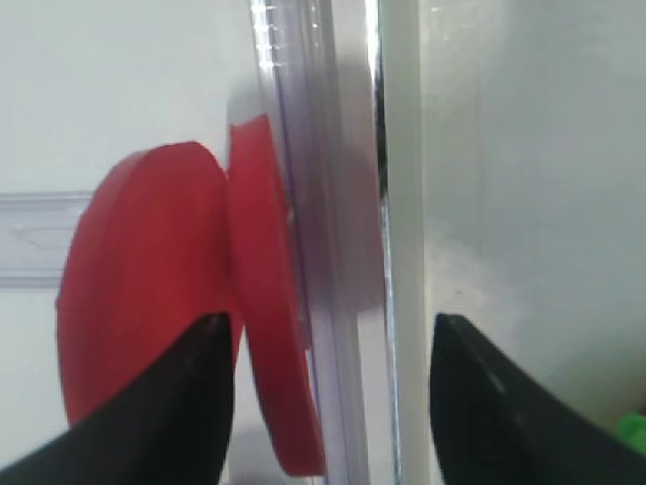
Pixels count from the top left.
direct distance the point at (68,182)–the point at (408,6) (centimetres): 12
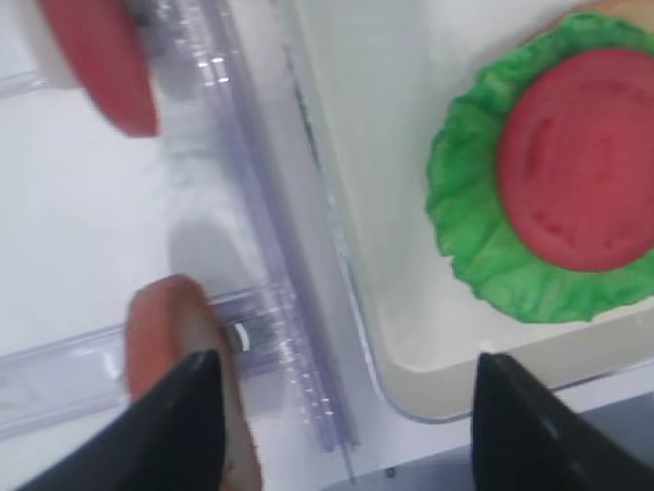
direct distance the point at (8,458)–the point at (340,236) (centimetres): 17
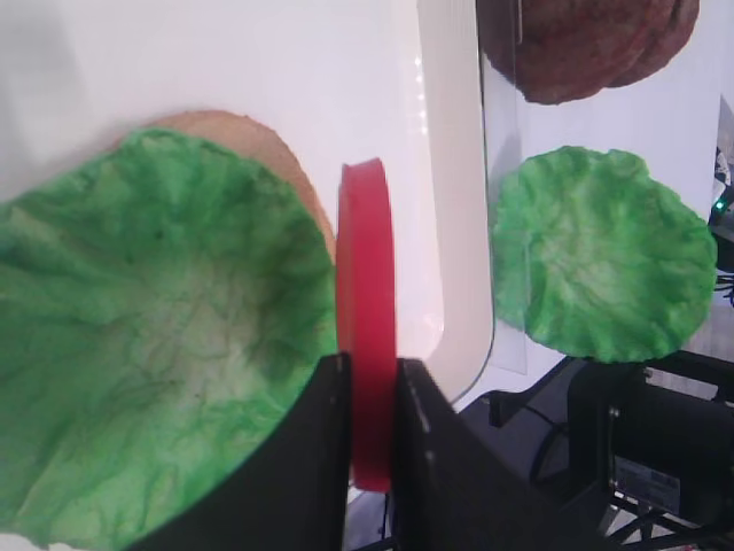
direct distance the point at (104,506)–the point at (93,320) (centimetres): 5
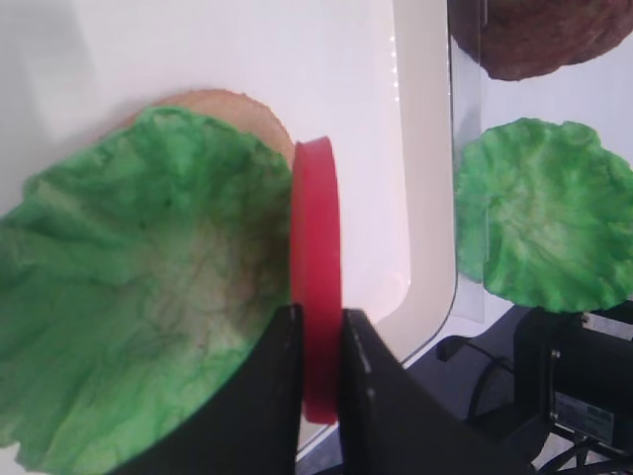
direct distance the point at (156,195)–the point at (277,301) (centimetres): 7
